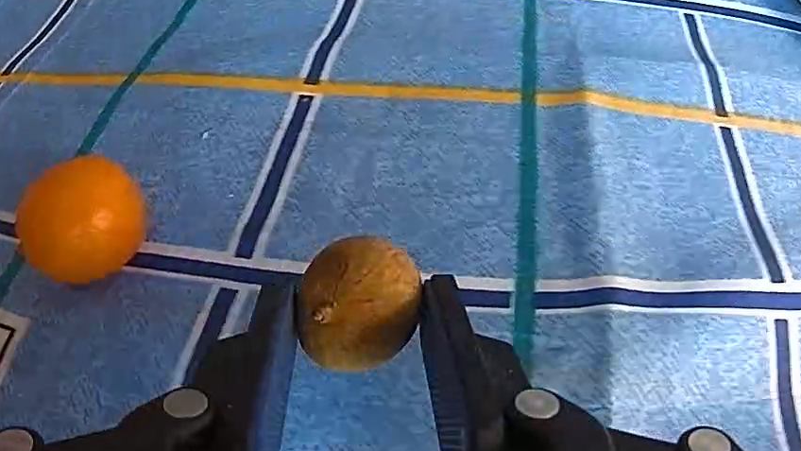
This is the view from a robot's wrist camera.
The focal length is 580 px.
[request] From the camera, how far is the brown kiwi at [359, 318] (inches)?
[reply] 4.2 inches
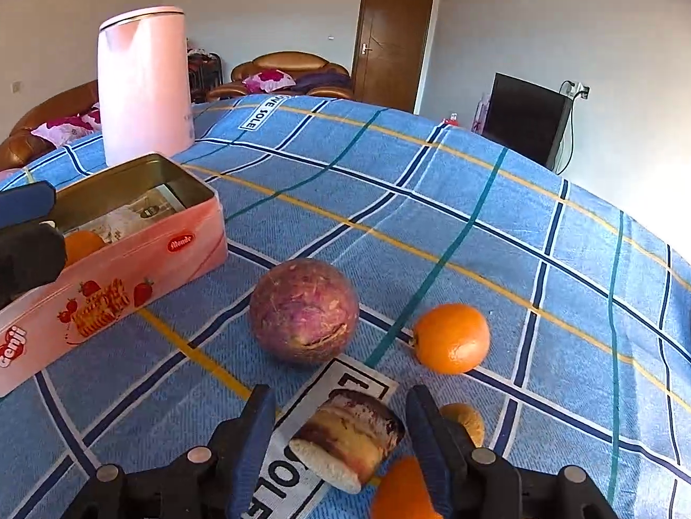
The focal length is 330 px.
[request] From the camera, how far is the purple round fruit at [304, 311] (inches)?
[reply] 5.1 inches
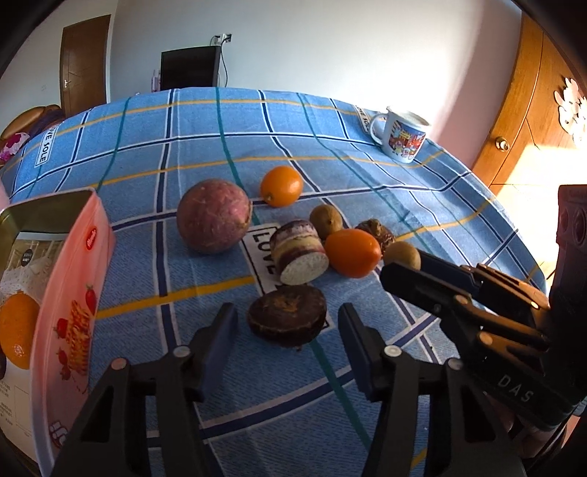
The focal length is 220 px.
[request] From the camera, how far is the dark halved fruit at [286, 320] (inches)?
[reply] 4.0 inches
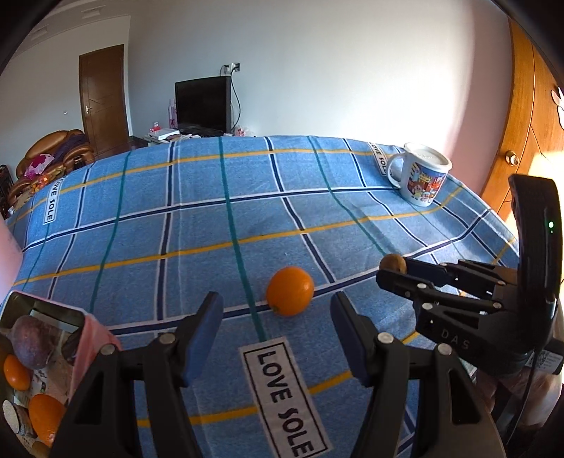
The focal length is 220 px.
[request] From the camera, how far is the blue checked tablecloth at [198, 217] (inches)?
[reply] 9.8 inches
